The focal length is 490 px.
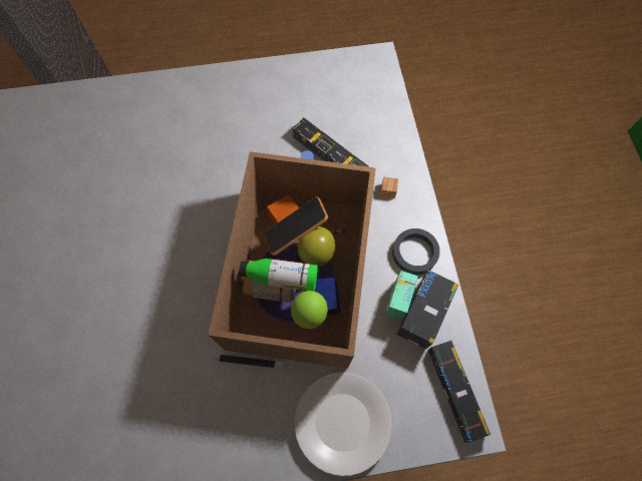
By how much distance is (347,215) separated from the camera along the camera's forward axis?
1.14 metres

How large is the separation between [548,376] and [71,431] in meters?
1.56

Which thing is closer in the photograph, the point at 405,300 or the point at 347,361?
the point at 347,361

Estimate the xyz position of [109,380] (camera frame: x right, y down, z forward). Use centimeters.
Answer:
(-43.1, 28.6, 100.8)

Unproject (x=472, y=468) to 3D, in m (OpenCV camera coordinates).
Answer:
(0.518, 0.777, 1.682)

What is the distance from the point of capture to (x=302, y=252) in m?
1.00

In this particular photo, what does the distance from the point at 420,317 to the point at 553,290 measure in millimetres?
1161

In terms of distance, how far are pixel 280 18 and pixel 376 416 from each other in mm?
2044

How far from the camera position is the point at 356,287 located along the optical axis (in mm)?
909

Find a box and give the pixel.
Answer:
(401, 296)

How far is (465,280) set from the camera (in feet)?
6.32

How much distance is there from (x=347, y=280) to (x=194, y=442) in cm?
45.1

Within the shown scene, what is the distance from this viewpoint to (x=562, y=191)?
6.798 ft

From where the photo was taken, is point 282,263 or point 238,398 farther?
point 238,398

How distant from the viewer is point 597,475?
167.8 centimetres

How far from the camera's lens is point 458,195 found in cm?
206.1

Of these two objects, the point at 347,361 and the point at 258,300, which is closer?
the point at 347,361

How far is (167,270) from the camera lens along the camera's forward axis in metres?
1.09
